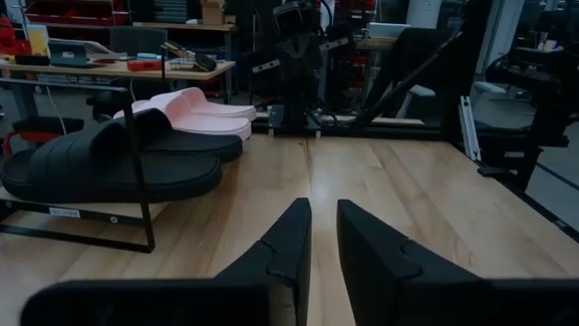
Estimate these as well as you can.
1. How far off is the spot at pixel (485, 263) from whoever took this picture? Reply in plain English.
I'd estimate 36 cm.
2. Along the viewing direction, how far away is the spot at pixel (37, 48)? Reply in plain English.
Looks like 220 cm.
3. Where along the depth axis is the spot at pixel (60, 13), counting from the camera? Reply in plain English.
The depth is 444 cm.
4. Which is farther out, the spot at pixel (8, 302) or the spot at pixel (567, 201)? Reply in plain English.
I'd go with the spot at pixel (567, 201).
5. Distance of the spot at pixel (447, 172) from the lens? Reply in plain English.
60 cm from the camera.
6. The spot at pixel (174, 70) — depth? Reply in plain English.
203 cm from the camera.
